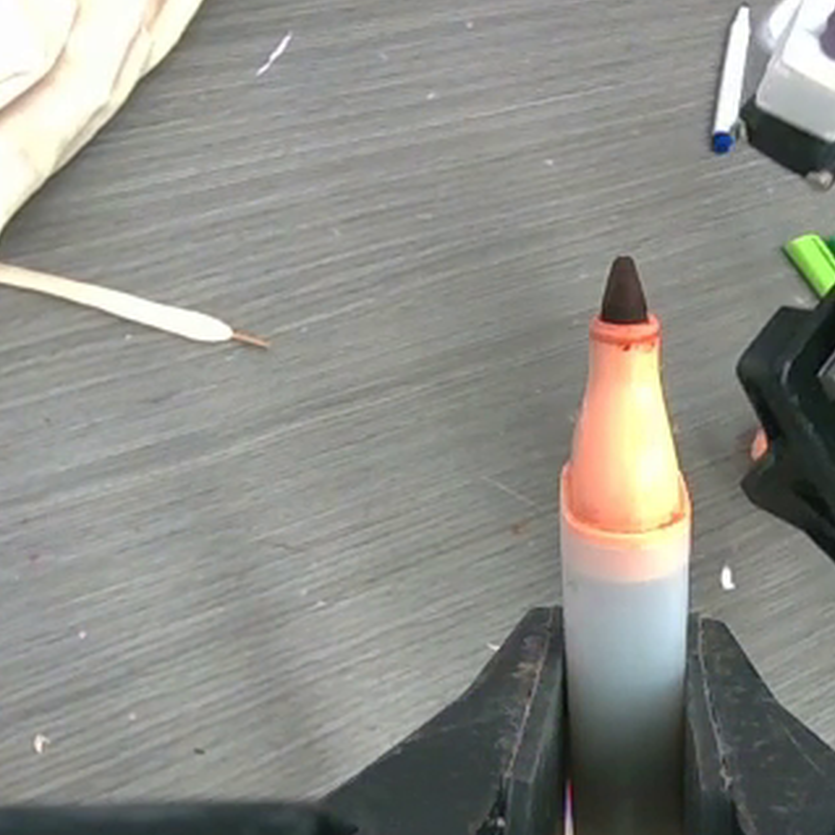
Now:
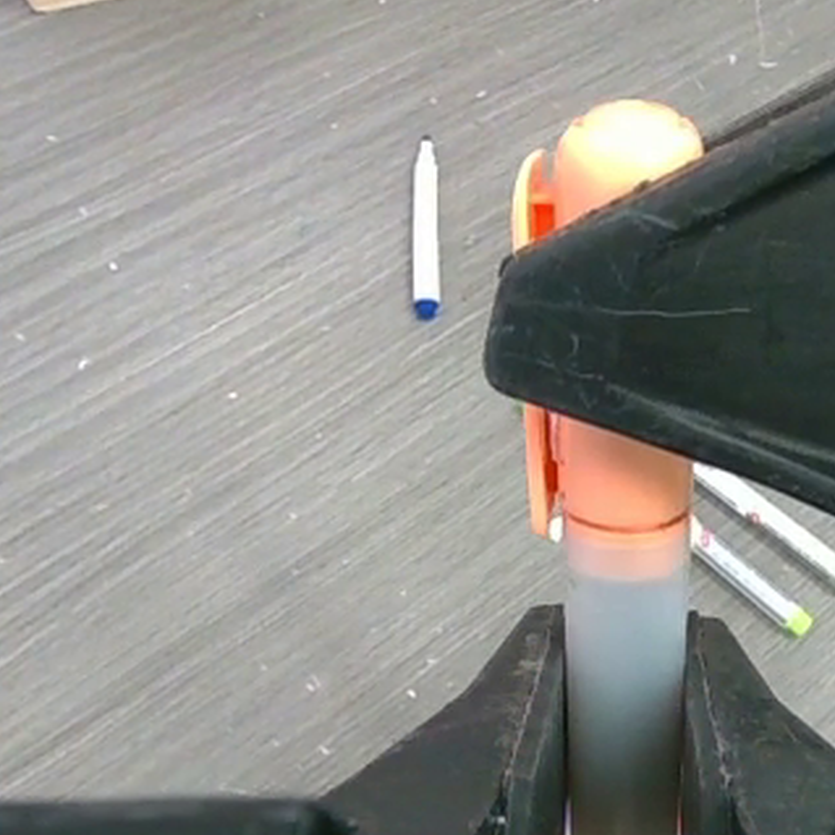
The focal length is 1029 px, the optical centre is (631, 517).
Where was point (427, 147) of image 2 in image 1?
[744, 13]
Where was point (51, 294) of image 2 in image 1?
[414, 30]
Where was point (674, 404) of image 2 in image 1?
moved
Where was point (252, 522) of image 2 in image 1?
[548, 269]
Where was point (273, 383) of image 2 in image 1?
[584, 163]
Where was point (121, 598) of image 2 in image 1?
[430, 296]
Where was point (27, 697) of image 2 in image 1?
[339, 351]
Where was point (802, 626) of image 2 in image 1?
out of view
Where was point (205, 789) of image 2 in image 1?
[472, 473]
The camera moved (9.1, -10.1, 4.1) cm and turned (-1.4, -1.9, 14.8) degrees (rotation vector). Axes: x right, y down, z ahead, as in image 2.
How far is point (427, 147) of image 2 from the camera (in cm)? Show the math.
Same point in image 1: (744, 13)
Lens distortion: small
Without the rotation = (744, 13) rotated by (1.4, 1.9, -14.8) degrees = (642, -36)
Parallax in x = 642 - 427 = 215 px
Pixels from centre = 642 - 631 = 11 px
Depth = (focal length * move right - pixels from centre * move ahead) / parallax = (1029 * 9.1 - 11 * 4.1) / 215 = (9363.9 - 45.1) / 215 = 9318.8 / 215 = 43.3 cm
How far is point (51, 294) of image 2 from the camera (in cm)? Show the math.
Same point in image 1: (414, 30)
Lens distortion: small
Without the rotation = (414, 30) rotated by (1.4, 1.9, -14.8) degrees = (326, 71)
Parallax in x = 326 - 51 = 275 px
Pixels from centre = 326 - 631 = -305 px
Depth = (focal length * move right - pixels from centre * move ahead) / parallax = (1029 * 9.1 - (-305) * 4.1) / 275 = (9363.9 - (-1250.5)) / 275 = 10614.4 / 275 = 38.6 cm
